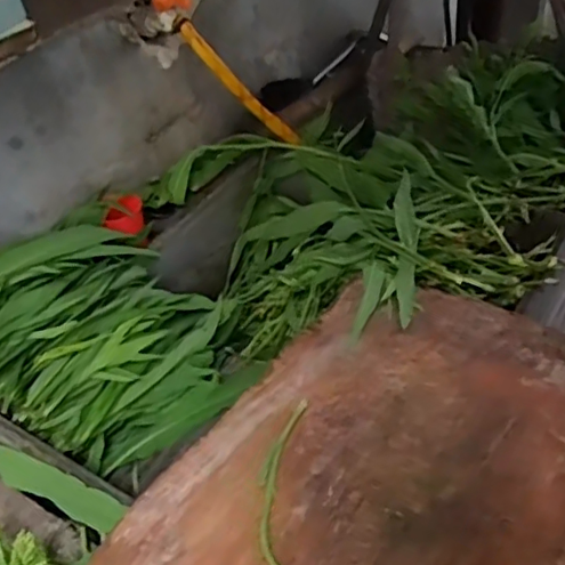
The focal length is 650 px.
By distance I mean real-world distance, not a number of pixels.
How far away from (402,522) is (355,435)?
97 mm

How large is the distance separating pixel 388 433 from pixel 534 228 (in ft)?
1.260

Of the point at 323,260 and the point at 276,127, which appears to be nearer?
the point at 323,260

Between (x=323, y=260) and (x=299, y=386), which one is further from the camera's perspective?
(x=323, y=260)

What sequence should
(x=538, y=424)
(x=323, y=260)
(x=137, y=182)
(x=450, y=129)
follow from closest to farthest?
1. (x=538, y=424)
2. (x=323, y=260)
3. (x=137, y=182)
4. (x=450, y=129)

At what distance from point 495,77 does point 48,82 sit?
77.1 centimetres

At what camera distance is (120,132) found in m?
0.942

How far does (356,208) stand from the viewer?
913 millimetres

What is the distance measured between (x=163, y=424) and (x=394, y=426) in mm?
299

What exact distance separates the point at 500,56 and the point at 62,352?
37.83 inches

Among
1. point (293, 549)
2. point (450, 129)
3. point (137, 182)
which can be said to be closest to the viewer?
point (293, 549)

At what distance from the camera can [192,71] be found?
3.309 feet

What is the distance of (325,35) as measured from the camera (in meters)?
1.320

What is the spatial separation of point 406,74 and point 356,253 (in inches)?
21.66

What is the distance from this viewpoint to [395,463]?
0.606m

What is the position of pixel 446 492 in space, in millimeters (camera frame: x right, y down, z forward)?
(145, 185, 572)

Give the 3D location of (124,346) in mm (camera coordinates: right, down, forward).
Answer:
(-186, 76, 778)

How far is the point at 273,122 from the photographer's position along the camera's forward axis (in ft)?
3.290

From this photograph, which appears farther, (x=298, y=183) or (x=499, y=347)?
(x=298, y=183)

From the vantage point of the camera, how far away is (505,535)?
53.7 centimetres

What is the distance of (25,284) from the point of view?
0.775 m

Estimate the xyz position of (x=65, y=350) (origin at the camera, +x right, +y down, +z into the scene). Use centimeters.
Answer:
(-24.8, 7.9, 75.4)

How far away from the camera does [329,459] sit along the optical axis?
62.2cm
